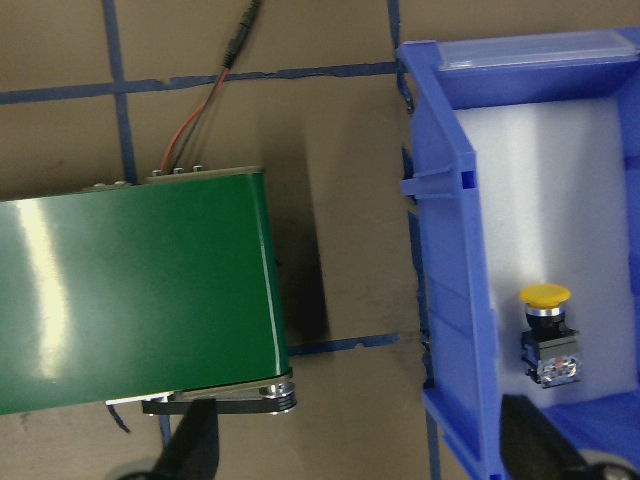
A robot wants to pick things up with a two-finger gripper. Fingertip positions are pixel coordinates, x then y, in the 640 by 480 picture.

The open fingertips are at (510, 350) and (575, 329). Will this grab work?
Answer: Yes

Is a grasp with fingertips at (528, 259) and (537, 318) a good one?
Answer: No

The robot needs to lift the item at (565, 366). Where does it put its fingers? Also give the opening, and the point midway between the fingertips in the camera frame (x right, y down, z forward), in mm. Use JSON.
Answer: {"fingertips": [[508, 338], [576, 323]], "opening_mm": 60, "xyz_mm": [185, 77, 390]}

